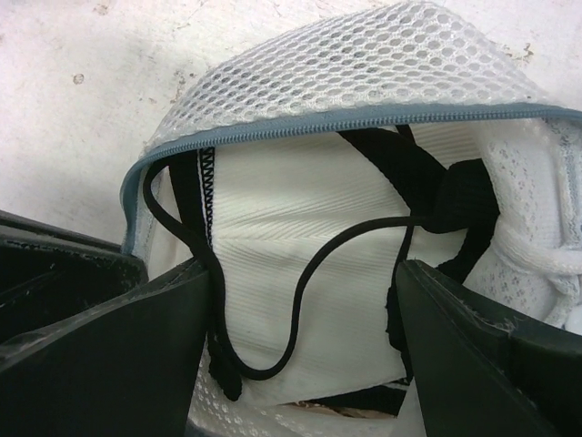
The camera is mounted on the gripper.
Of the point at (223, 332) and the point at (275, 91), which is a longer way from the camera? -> point at (223, 332)
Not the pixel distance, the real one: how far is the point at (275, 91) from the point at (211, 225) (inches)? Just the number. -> 2.3
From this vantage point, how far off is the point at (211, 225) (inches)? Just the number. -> 5.8
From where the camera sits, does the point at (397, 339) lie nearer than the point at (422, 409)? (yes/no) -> no
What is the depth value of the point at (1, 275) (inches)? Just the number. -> 5.1
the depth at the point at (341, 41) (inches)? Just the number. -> 4.4
